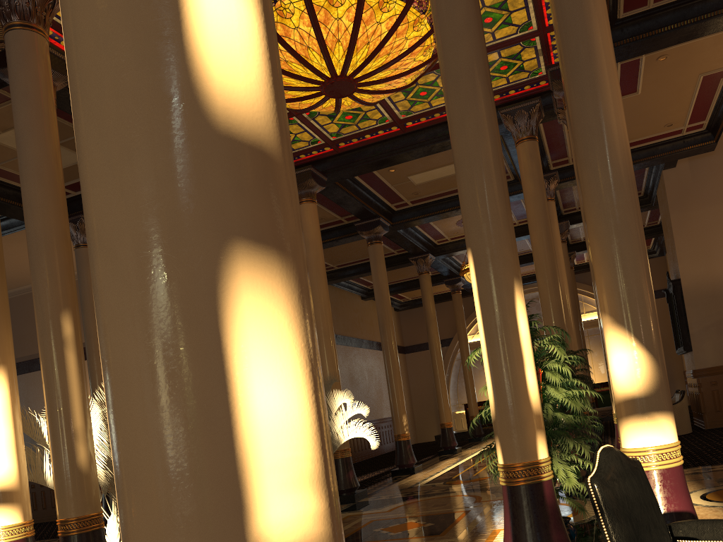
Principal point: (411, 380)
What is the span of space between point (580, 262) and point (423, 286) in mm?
9077

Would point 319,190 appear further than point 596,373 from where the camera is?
No

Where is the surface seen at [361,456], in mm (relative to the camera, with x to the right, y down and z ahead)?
(-1606, 2600, 21013)

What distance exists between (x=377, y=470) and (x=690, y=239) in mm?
9296

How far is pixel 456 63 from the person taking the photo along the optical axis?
14.0 feet

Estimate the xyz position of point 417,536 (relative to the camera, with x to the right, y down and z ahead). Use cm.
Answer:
(11, 173, 677)

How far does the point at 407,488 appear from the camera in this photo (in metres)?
11.2

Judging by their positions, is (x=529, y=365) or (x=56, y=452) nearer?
(x=529, y=365)

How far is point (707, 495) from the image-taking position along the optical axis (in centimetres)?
656

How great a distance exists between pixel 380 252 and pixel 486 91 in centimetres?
1001

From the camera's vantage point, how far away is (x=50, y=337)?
5.37 meters

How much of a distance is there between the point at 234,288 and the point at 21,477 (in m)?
5.93

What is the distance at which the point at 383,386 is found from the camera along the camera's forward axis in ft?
79.1

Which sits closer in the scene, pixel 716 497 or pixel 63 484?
pixel 63 484

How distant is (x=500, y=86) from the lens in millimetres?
9563

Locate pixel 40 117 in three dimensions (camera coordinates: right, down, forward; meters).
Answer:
(-3.36, -2.37, 5.52)

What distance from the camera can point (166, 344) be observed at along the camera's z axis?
87 centimetres

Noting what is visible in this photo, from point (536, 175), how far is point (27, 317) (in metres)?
14.1

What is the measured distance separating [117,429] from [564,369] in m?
4.45

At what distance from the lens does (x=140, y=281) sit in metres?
0.88

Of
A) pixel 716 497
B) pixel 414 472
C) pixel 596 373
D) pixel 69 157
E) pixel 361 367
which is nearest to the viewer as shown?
pixel 716 497

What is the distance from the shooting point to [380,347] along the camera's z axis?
80.2ft

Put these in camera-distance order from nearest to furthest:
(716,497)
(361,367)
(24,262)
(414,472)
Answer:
(716,497), (414,472), (24,262), (361,367)
